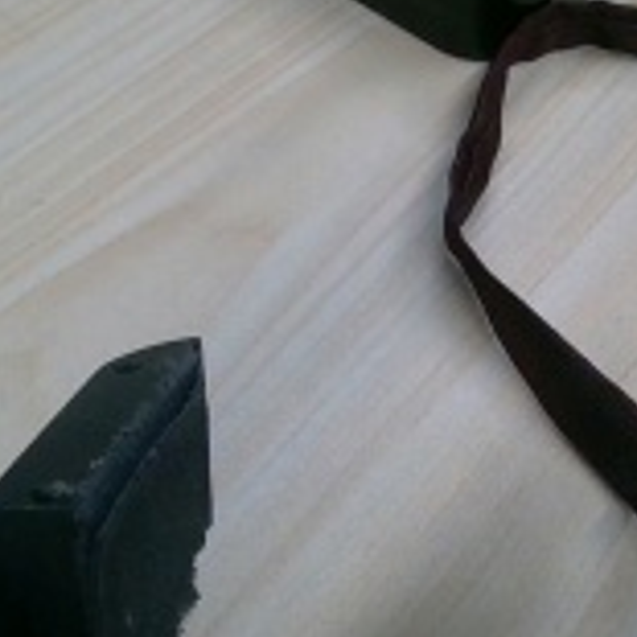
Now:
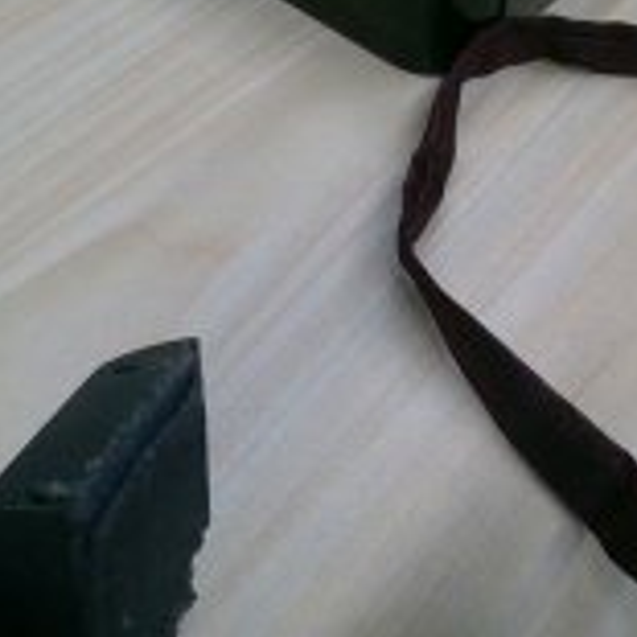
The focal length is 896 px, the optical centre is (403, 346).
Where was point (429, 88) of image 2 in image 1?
[475, 72]
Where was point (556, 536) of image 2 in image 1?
[603, 517]
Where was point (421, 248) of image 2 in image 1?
[467, 231]
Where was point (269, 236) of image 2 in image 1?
[316, 218]
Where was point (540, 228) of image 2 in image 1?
[586, 212]
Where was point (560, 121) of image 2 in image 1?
[606, 106]
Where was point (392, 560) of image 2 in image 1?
[439, 539]
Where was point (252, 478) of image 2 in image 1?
[301, 456]
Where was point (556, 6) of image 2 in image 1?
out of view
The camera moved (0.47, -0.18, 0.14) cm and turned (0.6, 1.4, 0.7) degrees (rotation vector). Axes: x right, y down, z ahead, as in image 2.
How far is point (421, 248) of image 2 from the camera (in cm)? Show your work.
Same point in image 1: (467, 231)
Lens distortion: small
With the camera's turn undone = (467, 231) rotated by (-0.6, -1.4, -0.7) degrees = (444, 240)
Disparity in x = 444 − 421 = 23 px
Pixels from centre = 444 − 403 = 41 px
Depth = (focal length × move right − pixels from centre × move ahead) ÷ disparity = (896 × 0.47 − 41 × 0.14) ÷ 23 = (421.12 − 5.74) ÷ 23 = 415.38 ÷ 23 = 18.1 cm
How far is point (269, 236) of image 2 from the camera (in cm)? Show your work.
Same point in image 1: (316, 218)
Lens distortion: small
With the camera's turn undone = (316, 218) rotated by (-0.6, -1.4, -0.7) degrees = (292, 228)
Disparity in x = 292 − 269 = 23 px
Pixels from centre = 292 − 403 = -111 px
Depth = (focal length × move right − pixels from centre × move ahead) ÷ disparity = (896 × 0.47 − (-111) × 0.14) ÷ 23 = (421.12 − (-15.54)) ÷ 23 = 436.66 ÷ 23 = 19.0 cm
